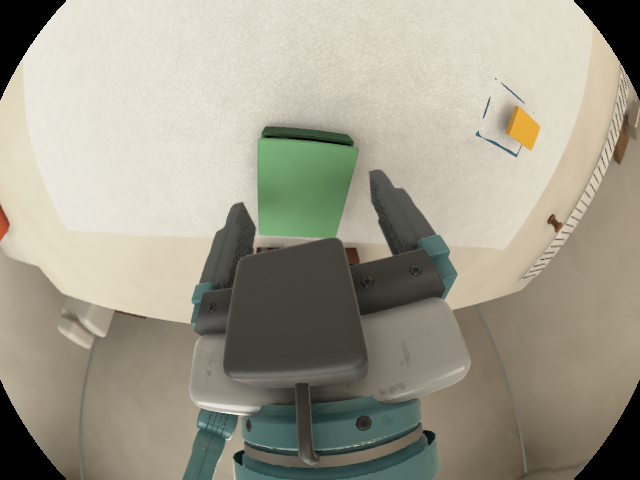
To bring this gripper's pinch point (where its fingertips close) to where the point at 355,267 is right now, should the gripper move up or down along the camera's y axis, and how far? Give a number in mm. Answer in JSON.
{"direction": "down", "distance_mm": 40}

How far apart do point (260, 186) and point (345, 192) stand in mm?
74

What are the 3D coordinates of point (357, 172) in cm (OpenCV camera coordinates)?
(4.0, -7.3, 21.6)

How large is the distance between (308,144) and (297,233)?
9.2cm

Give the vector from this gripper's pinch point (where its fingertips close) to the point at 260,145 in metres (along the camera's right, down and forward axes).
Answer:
(-0.036, -0.042, -0.011)

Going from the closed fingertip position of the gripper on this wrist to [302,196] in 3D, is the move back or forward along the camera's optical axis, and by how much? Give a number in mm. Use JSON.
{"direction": "forward", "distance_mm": 26}

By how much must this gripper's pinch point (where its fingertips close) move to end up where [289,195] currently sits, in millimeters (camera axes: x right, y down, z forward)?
(-18, -9, 24)

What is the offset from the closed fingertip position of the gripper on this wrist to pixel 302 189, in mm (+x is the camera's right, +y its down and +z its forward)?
(-6, -14, 21)

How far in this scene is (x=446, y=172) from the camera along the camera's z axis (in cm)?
22.1

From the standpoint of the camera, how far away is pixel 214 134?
16.8cm

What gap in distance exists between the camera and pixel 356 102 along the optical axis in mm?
163

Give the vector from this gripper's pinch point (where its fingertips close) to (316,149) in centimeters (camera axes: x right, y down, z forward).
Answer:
(0.6, -4.0, -0.3)

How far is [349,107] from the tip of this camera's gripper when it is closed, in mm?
100

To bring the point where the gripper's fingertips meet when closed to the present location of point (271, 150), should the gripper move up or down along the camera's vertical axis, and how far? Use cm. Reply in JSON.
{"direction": "up", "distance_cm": 3.9}

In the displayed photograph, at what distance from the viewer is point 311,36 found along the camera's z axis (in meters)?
0.116

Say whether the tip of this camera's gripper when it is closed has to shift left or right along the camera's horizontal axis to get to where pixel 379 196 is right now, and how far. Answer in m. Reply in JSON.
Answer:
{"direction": "right", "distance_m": 0.044}

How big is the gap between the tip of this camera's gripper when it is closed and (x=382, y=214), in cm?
5.6

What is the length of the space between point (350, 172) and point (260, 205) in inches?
3.32

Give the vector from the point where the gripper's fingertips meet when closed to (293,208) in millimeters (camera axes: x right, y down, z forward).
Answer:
(-15, 1, 34)

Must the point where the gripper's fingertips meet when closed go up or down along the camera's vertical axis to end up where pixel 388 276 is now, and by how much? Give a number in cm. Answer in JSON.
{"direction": "down", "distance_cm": 4.2}
